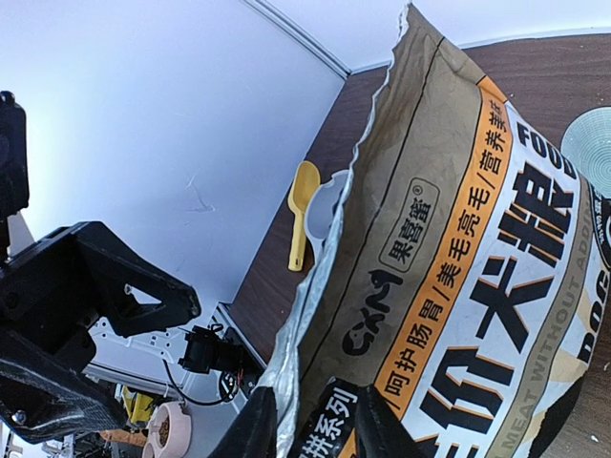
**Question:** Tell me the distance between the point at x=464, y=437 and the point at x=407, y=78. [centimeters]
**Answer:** 17.0

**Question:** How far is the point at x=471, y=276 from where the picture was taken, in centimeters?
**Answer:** 13.4

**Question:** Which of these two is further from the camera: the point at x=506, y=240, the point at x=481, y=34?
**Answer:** point at x=481, y=34

